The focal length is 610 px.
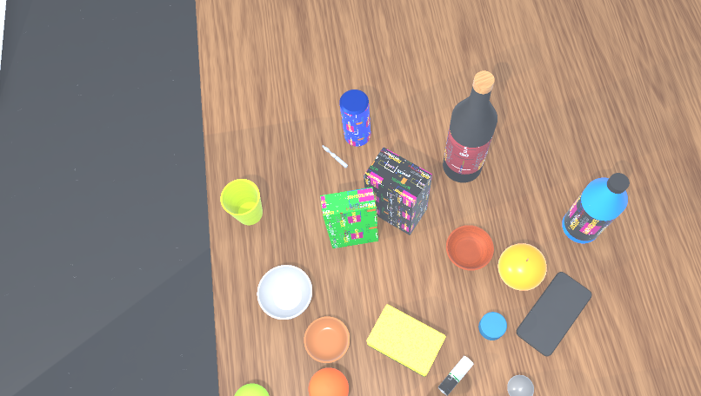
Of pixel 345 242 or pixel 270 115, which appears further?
pixel 270 115

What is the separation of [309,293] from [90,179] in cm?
136.0

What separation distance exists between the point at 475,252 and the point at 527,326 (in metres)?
0.159

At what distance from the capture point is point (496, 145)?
1197mm

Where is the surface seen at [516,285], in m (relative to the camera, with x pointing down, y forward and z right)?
(0.149, 1.041, 0.283)

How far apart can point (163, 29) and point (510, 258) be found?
5.966 ft

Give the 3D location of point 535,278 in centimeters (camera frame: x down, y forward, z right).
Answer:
(13.6, 102.9, 31.3)

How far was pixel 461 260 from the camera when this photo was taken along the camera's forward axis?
1110 mm

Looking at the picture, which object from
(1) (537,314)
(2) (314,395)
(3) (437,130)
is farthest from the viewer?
(3) (437,130)

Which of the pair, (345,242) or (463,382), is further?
(345,242)

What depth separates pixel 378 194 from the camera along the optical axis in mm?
1048

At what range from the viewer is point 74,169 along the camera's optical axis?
2.153m

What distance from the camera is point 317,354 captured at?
41.63 inches

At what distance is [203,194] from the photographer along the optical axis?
208.6cm

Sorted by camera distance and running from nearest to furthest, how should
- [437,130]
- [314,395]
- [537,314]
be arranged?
[314,395] < [537,314] < [437,130]

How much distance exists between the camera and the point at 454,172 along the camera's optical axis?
1.142 meters

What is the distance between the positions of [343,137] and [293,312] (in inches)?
14.31

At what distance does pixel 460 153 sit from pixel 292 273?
1.211ft

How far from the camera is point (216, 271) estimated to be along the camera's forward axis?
1135mm

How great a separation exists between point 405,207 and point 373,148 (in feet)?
0.742

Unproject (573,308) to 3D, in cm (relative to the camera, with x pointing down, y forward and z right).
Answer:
(19.4, 106.1, 38.9)

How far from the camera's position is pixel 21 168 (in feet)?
7.116

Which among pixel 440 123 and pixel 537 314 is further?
pixel 440 123
